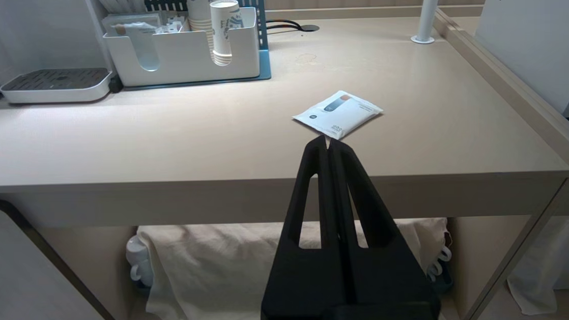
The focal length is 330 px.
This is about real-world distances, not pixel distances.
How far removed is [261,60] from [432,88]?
0.37 meters

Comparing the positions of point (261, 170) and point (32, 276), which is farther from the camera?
point (32, 276)

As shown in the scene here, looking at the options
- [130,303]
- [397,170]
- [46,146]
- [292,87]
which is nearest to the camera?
[397,170]

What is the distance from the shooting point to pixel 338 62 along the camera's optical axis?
2.407 ft

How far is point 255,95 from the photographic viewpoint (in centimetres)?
63.5

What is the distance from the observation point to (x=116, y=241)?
76.6 cm

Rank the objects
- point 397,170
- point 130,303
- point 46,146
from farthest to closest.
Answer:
point 130,303, point 46,146, point 397,170

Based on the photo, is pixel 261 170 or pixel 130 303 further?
pixel 130 303

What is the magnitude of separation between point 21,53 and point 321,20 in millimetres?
719

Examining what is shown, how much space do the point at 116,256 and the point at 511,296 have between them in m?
0.96

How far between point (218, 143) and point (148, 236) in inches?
15.30

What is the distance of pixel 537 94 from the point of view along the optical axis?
539 mm

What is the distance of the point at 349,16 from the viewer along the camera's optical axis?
0.96 meters

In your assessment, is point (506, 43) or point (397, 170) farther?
point (506, 43)

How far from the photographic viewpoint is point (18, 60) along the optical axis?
0.69 meters

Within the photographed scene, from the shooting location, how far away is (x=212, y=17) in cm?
62.1

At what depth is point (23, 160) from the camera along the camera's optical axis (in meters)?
0.52

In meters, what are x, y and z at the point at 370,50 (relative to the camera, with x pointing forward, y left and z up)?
(0.776, -0.204, 0.259)

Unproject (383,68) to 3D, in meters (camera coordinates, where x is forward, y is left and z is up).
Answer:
(0.699, -0.212, 0.194)

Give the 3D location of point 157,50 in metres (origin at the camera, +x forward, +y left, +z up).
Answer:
(0.636, 0.240, 0.206)

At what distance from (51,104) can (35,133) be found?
9.8 cm

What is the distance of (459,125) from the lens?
20.60 inches

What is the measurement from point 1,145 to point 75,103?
14.0cm
